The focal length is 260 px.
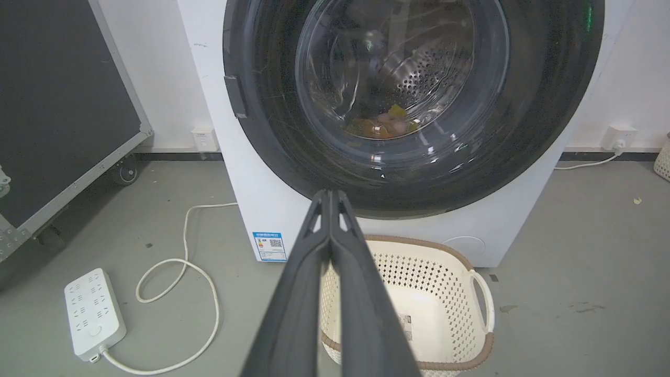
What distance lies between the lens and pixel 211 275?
0.674m

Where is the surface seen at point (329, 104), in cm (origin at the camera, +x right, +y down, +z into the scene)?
(-0.7, -13.5, 44.1)

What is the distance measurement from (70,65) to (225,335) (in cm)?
90.6

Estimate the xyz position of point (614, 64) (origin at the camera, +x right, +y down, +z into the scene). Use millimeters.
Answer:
(954, -404, 803)

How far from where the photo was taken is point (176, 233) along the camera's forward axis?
80.6 cm

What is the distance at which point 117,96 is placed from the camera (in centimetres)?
90.7

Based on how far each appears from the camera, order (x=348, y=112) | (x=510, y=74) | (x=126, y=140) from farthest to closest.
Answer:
(x=126, y=140)
(x=348, y=112)
(x=510, y=74)

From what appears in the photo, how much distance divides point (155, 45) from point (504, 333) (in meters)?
1.328

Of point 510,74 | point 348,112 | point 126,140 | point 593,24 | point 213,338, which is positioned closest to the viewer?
point 593,24

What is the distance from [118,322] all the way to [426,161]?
2.449ft

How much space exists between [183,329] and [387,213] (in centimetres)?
52.2

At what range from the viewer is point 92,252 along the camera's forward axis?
2.479 ft

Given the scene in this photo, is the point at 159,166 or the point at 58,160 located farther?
the point at 159,166

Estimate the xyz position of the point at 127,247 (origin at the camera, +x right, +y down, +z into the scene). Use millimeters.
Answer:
(-630, 199, 764)

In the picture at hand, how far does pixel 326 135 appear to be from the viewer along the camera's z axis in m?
0.459

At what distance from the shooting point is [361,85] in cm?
42.3

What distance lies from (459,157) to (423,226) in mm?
190

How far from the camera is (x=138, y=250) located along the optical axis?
0.755 m

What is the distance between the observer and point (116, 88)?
902 millimetres

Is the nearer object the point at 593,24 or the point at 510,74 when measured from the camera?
the point at 593,24

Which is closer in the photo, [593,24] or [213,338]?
[593,24]

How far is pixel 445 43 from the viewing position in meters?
0.373

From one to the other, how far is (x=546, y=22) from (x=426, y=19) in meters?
0.145
